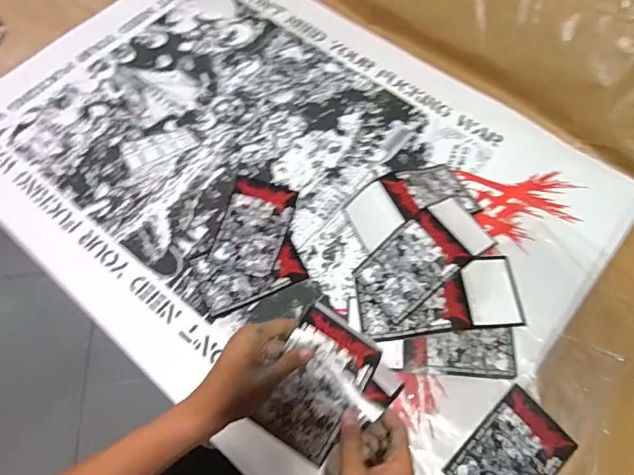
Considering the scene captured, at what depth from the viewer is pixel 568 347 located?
0.59m

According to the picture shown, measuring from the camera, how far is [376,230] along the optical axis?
0.64 meters

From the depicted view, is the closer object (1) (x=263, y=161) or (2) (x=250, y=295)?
(2) (x=250, y=295)

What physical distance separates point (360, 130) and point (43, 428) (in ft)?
4.97

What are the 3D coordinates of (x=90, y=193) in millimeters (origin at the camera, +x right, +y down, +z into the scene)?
(-343, -67, 699)

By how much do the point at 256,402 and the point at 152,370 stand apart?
19.0 centimetres

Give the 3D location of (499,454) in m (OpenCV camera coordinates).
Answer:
(0.214, 0.255, 0.531)

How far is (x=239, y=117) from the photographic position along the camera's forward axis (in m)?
0.75

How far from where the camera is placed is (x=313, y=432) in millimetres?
464

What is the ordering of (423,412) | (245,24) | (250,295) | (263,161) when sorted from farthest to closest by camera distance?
(245,24)
(263,161)
(250,295)
(423,412)

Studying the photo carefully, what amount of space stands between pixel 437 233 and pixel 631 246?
0.30 m

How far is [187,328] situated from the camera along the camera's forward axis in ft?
1.98

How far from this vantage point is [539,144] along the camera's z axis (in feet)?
2.33

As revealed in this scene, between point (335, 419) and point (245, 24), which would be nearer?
point (335, 419)

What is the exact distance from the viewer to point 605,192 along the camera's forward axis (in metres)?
0.67

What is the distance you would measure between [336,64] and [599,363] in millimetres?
610

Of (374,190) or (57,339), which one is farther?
(57,339)

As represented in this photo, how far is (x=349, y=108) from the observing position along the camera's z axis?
753 millimetres

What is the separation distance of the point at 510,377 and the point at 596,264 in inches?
8.35

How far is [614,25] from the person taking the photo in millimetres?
665

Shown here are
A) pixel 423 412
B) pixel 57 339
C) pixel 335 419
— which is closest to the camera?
pixel 335 419

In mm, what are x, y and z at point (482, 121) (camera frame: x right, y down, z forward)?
(270, -190, 737)

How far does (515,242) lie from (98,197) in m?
0.62
